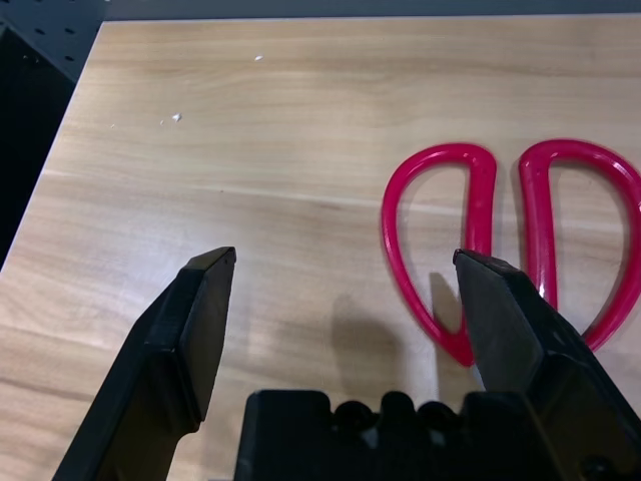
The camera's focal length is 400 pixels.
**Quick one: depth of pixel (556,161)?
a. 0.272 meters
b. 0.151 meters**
b. 0.151 meters

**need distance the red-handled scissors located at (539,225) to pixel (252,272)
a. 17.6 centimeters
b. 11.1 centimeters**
b. 11.1 centimeters

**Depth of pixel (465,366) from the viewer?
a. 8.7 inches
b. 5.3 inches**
b. 5.3 inches

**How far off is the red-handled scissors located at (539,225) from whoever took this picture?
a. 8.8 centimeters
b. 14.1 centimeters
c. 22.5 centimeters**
b. 14.1 centimeters

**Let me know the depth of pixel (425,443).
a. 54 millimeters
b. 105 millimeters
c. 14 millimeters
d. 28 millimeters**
a. 54 millimeters

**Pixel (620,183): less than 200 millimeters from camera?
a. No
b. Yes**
b. Yes

